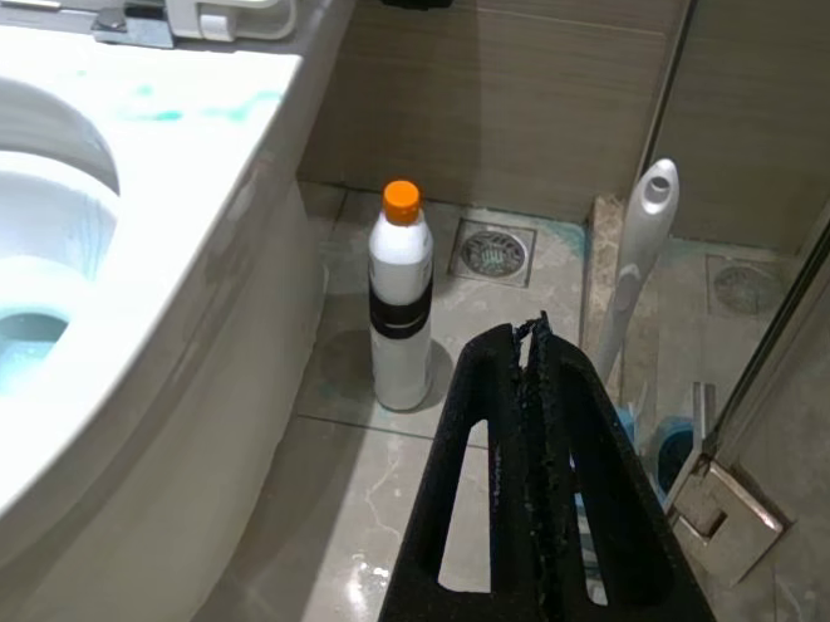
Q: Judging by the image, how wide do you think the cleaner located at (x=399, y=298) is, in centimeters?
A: The cleaner located at (x=399, y=298): about 6.0 cm.
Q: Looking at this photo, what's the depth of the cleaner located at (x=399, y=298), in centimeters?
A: Around 74.3 cm.
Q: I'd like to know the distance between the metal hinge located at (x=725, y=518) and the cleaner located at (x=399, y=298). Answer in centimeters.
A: About 36.0 cm, straight-line.
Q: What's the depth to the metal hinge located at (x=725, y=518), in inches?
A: The camera is 19.9 in from the metal hinge located at (x=725, y=518).
